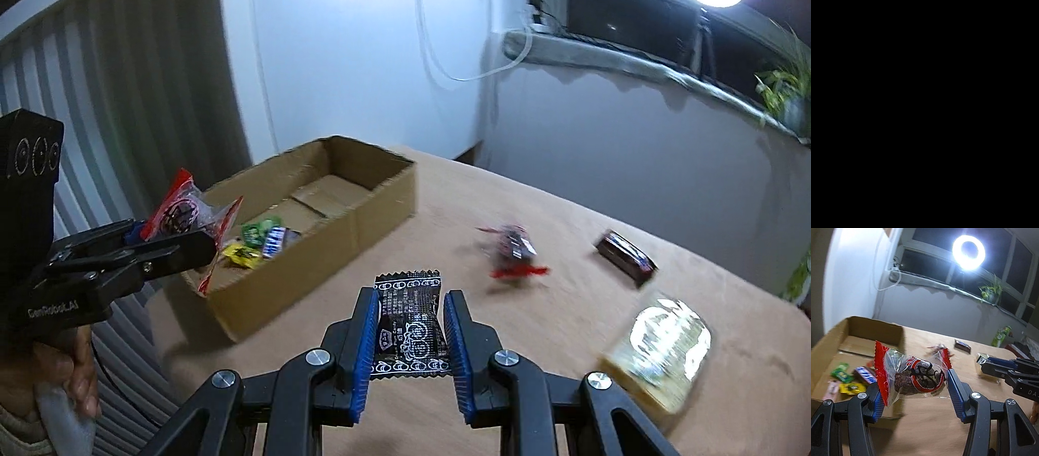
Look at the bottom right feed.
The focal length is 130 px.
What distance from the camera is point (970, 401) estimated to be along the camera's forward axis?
0.254 feet

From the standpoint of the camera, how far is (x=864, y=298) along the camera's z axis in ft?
1.530

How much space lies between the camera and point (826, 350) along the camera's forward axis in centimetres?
19.0

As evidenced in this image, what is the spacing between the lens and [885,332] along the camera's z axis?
0.330 meters

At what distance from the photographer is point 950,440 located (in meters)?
0.159

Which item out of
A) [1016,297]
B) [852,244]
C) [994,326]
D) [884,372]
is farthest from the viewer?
[1016,297]

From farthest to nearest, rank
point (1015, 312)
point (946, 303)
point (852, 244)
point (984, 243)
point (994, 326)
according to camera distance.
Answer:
1. point (1015, 312)
2. point (984, 243)
3. point (994, 326)
4. point (946, 303)
5. point (852, 244)

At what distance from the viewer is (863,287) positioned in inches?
16.33

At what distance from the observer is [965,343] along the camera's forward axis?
0.476 metres

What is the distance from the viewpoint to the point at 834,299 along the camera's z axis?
0.685ft

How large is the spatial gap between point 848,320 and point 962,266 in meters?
0.904

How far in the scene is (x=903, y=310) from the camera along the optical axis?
2.756 feet

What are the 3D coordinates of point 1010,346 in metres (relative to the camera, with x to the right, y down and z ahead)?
(0.765, 0.042, 0.928)

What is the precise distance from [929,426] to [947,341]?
0.347m

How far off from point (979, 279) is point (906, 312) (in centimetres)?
129.1

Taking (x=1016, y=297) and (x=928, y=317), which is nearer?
(x=928, y=317)

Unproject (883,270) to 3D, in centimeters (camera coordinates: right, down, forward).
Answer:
(-25.7, -45.0, 66.2)

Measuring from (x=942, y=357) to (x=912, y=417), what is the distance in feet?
0.434

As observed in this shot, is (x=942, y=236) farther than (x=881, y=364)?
Yes

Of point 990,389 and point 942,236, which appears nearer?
point 990,389

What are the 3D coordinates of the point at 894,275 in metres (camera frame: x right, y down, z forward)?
(-0.191, -0.423, 0.698)

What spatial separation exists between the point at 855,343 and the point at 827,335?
3.77 inches

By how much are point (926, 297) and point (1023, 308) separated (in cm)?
214.2
